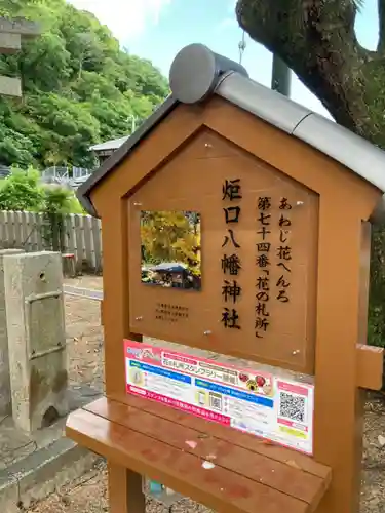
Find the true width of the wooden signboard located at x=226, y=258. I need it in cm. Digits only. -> 53.9
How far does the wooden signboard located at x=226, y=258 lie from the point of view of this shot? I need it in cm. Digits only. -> 187.4
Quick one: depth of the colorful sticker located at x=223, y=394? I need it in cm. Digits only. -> 191.2
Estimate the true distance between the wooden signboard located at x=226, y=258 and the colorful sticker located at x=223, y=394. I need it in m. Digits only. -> 0.368
